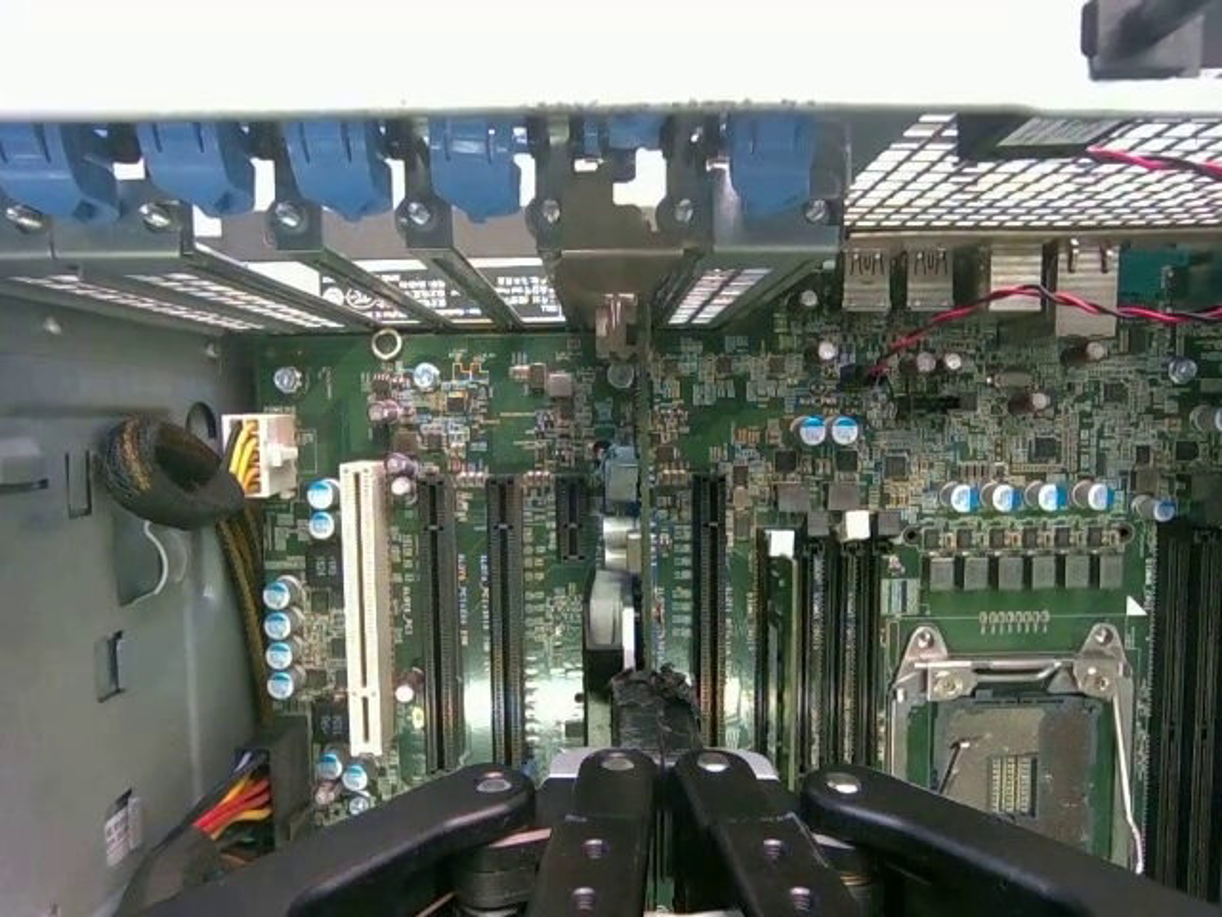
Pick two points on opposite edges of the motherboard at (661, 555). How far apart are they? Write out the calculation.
Real size ≈ 27.5 cm
Edges: (265, 535), (1158, 581)
Size in pixels = √((1158 - 265)² + (581 - 535)²) = 894 px
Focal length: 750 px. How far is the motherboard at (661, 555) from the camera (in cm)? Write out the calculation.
Distance = focal length × real size / size in pixels = 750 × 27.5 / 894 = 23.1 cm
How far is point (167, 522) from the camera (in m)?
0.17
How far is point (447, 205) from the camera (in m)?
0.12
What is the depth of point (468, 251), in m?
0.12
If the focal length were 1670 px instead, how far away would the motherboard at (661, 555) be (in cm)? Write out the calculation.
Distance = focal length × real size / size in pixels = 1670 × 27.5 / 894 = 51.4 cm
